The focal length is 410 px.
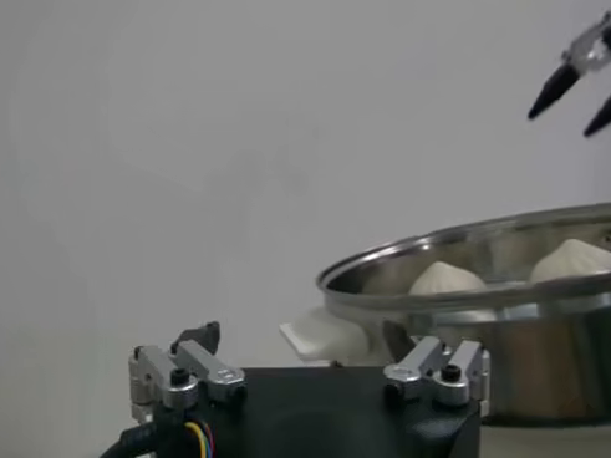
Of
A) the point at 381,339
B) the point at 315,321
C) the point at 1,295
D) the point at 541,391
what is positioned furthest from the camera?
the point at 1,295

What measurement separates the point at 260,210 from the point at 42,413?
0.430m

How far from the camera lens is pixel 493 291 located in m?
0.217

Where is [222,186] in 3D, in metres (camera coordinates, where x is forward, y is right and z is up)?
(0.613, -0.127, 0.065)

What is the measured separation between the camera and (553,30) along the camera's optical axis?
0.731 metres

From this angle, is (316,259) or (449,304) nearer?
(449,304)

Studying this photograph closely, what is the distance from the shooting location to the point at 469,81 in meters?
0.705

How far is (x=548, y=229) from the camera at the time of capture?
1.451ft

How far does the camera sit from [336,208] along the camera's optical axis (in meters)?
0.656

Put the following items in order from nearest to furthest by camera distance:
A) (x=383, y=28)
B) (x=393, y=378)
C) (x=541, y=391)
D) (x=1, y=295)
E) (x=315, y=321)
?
1. (x=393, y=378)
2. (x=541, y=391)
3. (x=315, y=321)
4. (x=1, y=295)
5. (x=383, y=28)

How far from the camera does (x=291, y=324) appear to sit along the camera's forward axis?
33.7cm

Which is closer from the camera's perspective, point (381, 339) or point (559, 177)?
point (381, 339)

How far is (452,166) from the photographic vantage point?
2.301 ft

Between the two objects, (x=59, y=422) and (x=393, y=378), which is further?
(x=59, y=422)

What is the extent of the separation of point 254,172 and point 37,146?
1.011ft

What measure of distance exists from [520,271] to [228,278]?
388mm

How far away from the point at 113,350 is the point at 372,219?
0.443 meters

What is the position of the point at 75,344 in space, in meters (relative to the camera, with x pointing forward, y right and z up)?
(0.566, -0.332, -0.166)

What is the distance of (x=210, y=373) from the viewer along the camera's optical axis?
159 mm

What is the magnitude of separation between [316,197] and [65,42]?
42.6 centimetres

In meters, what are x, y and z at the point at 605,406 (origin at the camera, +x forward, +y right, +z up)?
(0.205, 0.146, -0.086)

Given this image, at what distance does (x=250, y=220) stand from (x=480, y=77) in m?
0.460

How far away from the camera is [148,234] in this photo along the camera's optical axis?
58.9 cm
